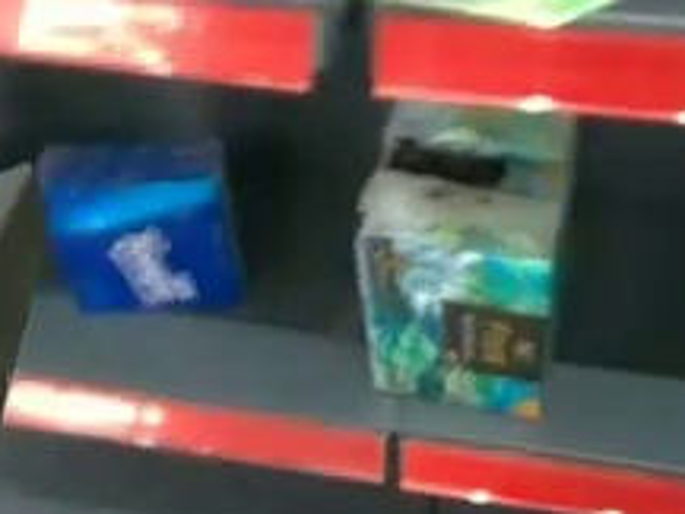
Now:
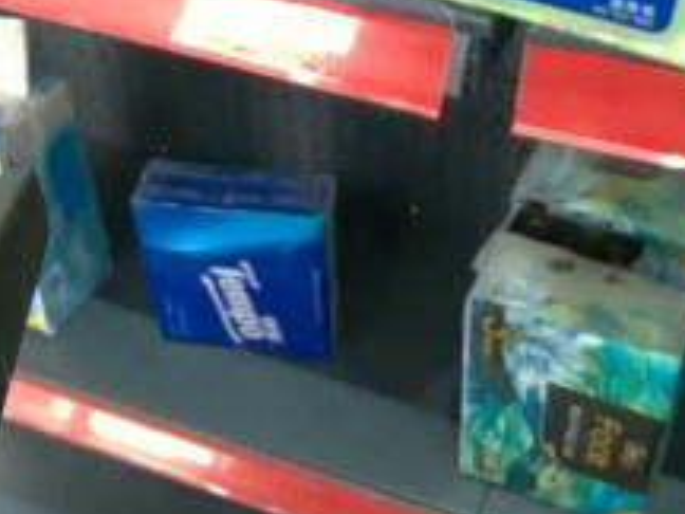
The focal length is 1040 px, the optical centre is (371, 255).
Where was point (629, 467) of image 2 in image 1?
[522, 361]
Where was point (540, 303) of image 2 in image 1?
[423, 230]
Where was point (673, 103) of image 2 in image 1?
[508, 51]
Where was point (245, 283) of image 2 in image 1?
[154, 249]
